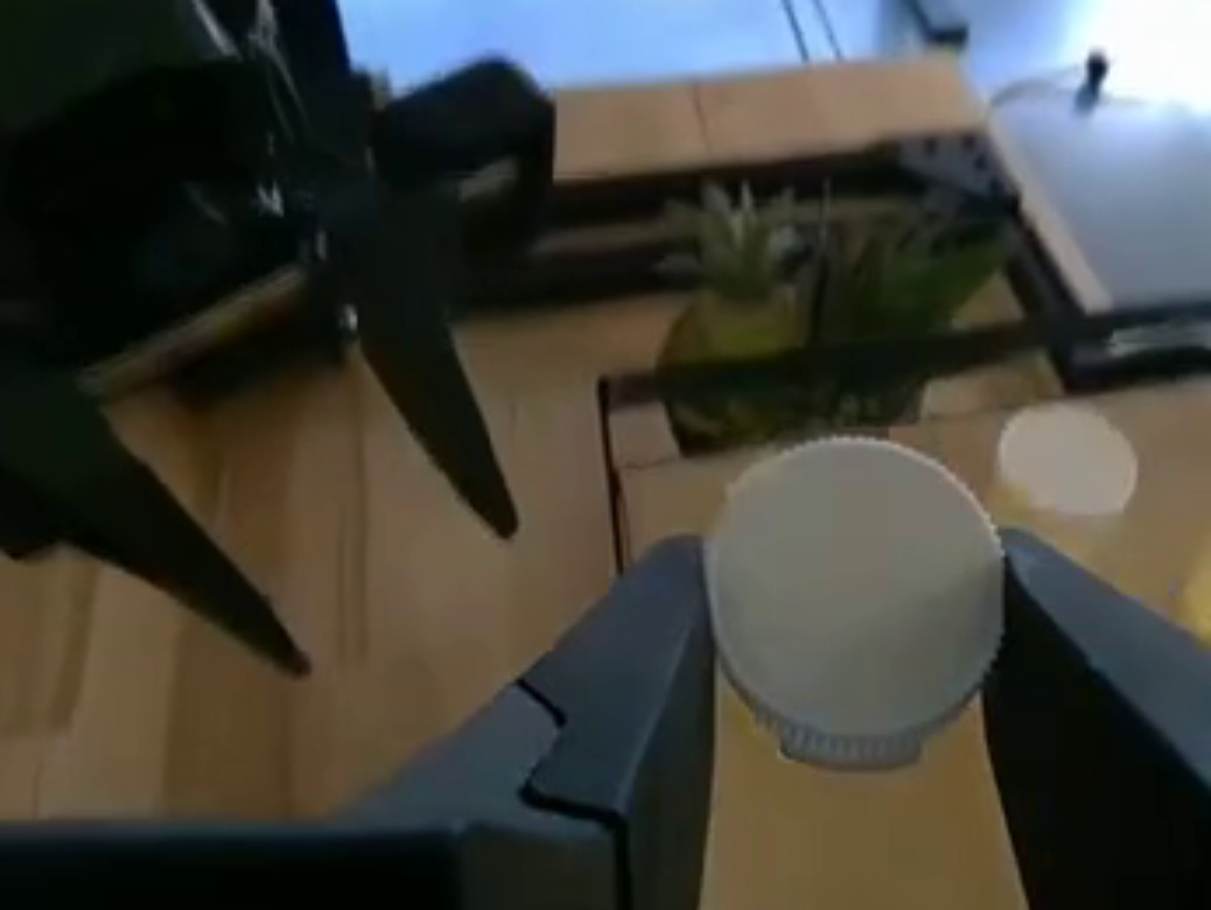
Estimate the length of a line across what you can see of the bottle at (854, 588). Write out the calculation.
True size ≈ 2.8 cm
Endpoints: (854, 435), (854, 768)
Apparent size = 768 - 435 = 333 px
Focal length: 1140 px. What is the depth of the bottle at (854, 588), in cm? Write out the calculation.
Distance = focal length * true size / apparent size = 1140 * 2.8 / 333 = 9.6 cm
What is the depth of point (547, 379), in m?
0.505
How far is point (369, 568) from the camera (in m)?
0.435
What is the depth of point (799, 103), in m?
0.642
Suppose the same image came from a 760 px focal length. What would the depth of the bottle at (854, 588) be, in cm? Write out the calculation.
Distance = focal length * true size / apparent size = 760 * 2.8 / 333 = 6.4 cm
